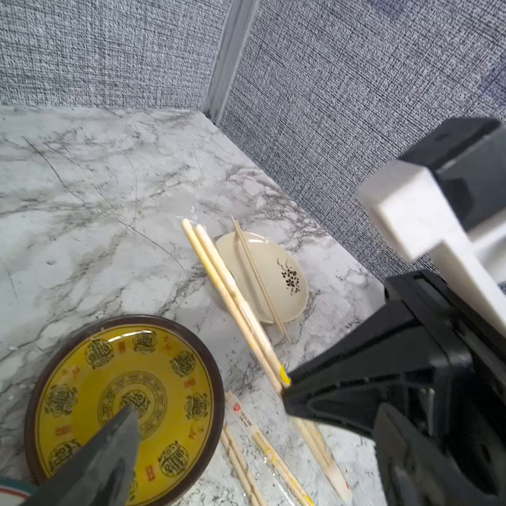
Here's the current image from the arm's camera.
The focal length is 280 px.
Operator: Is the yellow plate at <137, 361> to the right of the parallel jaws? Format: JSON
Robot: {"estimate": false}
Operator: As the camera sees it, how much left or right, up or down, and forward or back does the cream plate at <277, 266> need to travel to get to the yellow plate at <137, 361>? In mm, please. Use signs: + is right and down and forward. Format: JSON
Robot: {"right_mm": -145, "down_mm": 77, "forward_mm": -170}
